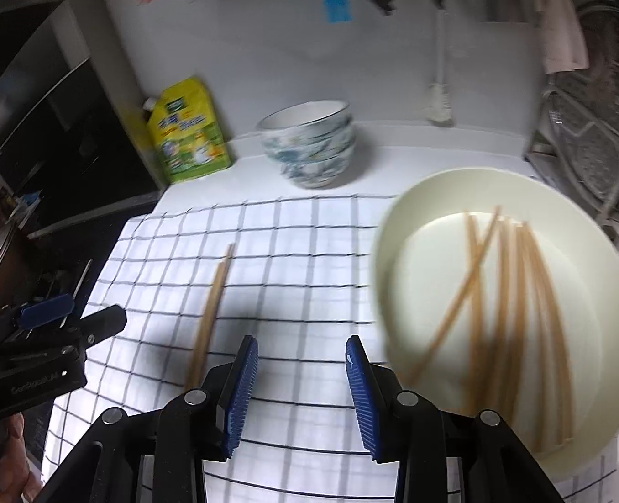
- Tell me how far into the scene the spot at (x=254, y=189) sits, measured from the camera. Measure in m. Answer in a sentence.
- From where the picture was taken, the spot at (x=254, y=189) is about 0.411 m away.
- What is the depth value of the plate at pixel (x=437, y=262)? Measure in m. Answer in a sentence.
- The distance from the camera to the plate at pixel (x=437, y=262) is 0.250 m.
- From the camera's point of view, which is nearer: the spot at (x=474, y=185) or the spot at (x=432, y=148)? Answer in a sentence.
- Between the spot at (x=432, y=148) and the spot at (x=474, y=185), the nearer to the camera turns out to be the spot at (x=474, y=185).
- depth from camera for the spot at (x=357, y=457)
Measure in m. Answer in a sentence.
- The range from the camera to the spot at (x=357, y=457) is 0.174 m.
